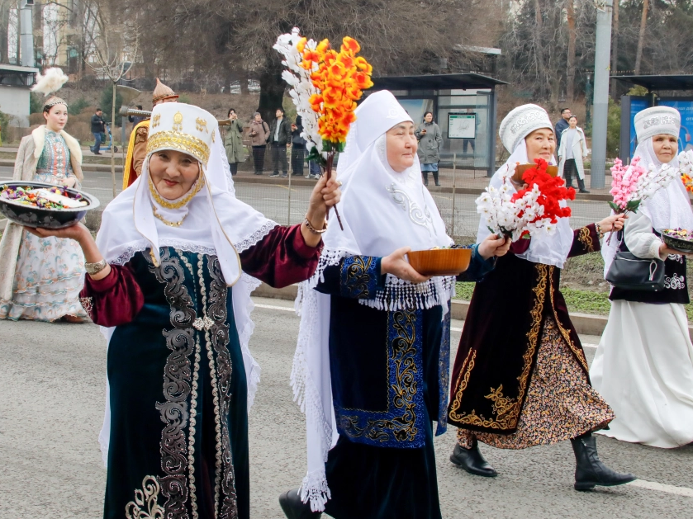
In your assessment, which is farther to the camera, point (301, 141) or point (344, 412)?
point (301, 141)

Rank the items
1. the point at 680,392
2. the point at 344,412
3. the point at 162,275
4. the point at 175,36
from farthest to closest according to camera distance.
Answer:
1. the point at 175,36
2. the point at 680,392
3. the point at 344,412
4. the point at 162,275

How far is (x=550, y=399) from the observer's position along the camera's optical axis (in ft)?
16.2

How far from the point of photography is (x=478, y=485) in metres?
5.08

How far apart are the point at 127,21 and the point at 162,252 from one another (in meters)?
28.7

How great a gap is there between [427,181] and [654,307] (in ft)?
56.4

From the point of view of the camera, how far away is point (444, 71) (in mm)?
33150

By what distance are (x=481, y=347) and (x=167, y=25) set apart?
25.5m

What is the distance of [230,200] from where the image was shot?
3.52m

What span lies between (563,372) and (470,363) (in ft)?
1.53

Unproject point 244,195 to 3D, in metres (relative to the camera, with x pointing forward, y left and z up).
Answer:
(15.46, 1.64, 1.02)

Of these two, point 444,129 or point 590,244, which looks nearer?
point 590,244

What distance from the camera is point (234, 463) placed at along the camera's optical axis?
3.50 metres

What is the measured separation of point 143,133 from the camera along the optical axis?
6167 millimetres

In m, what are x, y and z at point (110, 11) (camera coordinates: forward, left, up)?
(29.81, 7.36, 7.73)

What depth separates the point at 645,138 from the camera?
570 centimetres

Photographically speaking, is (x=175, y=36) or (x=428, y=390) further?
(x=175, y=36)

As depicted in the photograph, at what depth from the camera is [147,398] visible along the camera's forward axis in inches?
131

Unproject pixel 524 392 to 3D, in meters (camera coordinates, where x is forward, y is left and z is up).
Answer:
(4.94, -0.89, -0.67)

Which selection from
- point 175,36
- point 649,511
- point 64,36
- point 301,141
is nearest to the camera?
point 649,511

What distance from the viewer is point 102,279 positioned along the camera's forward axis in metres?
3.13

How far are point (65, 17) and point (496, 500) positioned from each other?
204 ft

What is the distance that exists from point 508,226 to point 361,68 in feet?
3.82
